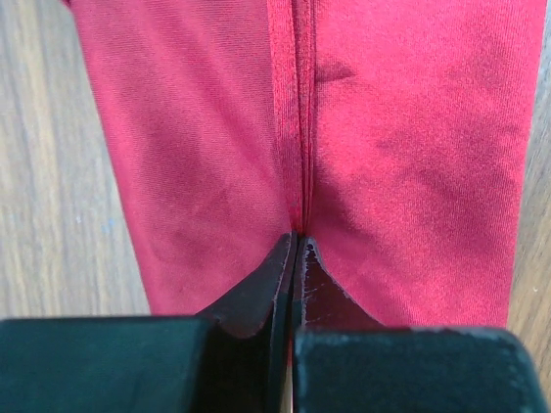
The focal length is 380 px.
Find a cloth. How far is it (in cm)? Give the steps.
Location: (336, 94)
Edges: (105, 134), (528, 134)
Apparent size = 528 - 105 = 423 px
Real size: about 15.4 cm
Distance from the camera = focal length * real size / apparent size = 380 * 15.4 / 423 = 13.8 cm
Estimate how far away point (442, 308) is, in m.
0.152
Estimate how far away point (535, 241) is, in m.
0.154
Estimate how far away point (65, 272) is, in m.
0.176
